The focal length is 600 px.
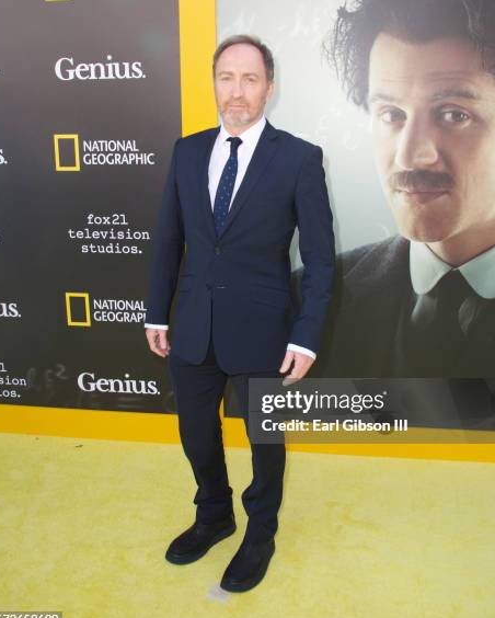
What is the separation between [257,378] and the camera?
192 cm

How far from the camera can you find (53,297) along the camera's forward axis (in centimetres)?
292

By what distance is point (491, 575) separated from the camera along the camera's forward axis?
204 centimetres

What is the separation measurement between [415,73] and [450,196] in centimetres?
52

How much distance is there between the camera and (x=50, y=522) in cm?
235

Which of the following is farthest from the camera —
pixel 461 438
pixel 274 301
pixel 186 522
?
pixel 461 438

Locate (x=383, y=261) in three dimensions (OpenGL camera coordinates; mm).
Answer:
(604, 211, -2661)

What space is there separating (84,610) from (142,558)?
0.29m

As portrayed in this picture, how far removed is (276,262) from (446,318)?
1.13m

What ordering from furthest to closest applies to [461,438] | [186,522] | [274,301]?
[461,438], [186,522], [274,301]

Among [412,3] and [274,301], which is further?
[412,3]

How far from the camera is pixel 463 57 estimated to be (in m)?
2.39

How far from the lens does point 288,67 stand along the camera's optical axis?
2.55m

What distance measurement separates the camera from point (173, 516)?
2387 millimetres

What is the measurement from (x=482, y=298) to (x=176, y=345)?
4.71ft

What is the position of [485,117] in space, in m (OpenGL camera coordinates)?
(0.97, 0.77, -2.42)

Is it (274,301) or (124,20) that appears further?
(124,20)

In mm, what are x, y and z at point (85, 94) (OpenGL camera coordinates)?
(-718, 952, -2678)

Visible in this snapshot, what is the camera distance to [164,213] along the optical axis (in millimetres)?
2010

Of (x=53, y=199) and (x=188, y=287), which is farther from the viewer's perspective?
(x=53, y=199)

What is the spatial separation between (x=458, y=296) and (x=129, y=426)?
169 centimetres

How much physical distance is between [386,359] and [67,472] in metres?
1.53

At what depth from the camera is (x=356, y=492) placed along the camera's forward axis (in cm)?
257
